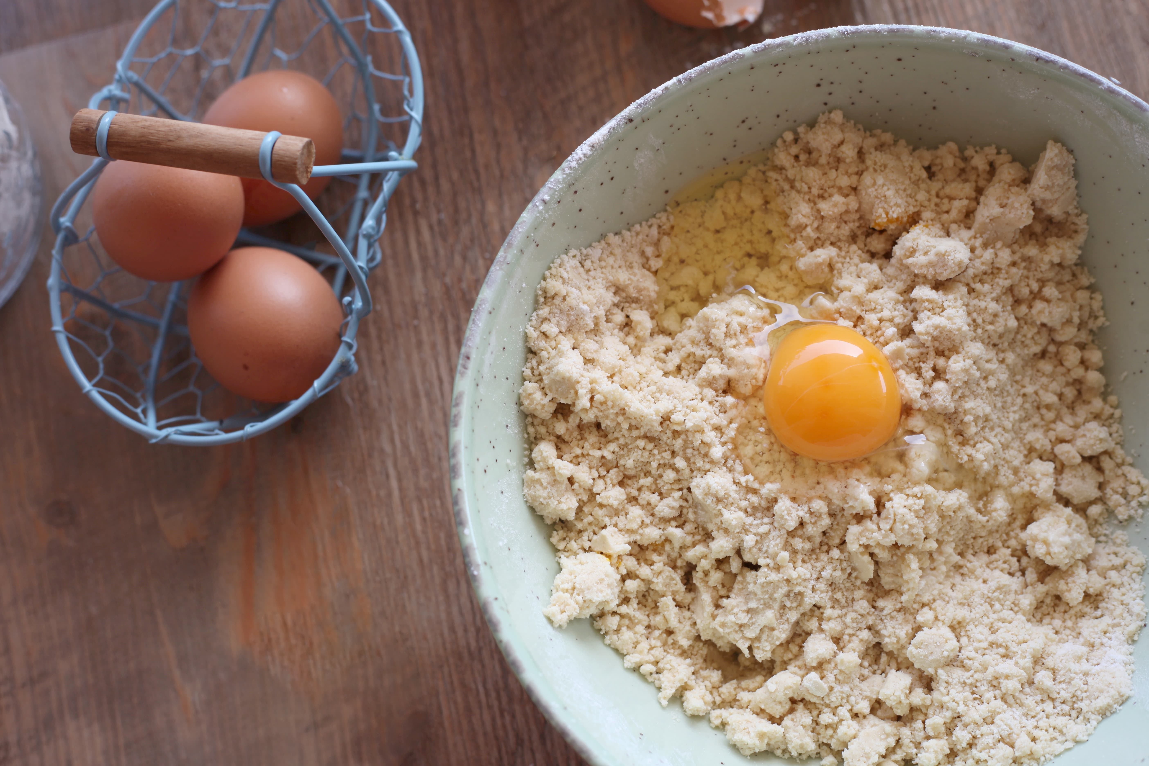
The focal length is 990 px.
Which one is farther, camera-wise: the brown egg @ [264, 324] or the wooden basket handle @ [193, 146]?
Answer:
the brown egg
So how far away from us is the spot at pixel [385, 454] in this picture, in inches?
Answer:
13.4in
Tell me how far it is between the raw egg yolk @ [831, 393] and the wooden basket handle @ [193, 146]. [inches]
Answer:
7.2in
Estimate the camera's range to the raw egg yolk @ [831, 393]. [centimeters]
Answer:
28.1cm
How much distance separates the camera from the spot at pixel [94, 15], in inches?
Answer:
14.1in
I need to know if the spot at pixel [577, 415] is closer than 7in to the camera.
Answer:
no
